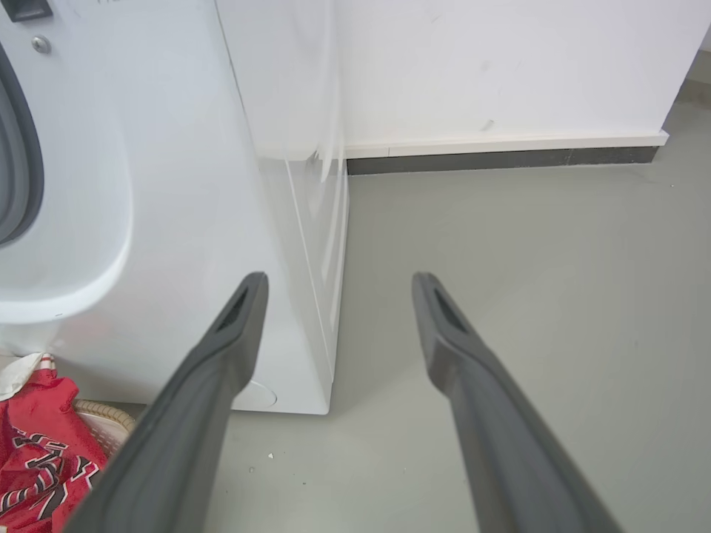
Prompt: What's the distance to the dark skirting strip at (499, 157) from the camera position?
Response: The dark skirting strip at (499, 157) sits about 84.4 cm away.

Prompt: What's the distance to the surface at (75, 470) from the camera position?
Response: The surface at (75, 470) sits about 41.3 cm away.

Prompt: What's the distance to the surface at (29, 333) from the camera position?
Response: The surface at (29, 333) sits about 35.5 cm away.

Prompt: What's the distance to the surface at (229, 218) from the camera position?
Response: The surface at (229, 218) sits about 22.8 cm away.

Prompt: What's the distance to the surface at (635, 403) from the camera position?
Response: The surface at (635, 403) sits about 48.8 cm away.

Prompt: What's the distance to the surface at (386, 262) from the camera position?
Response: The surface at (386, 262) sits about 69.7 cm away.

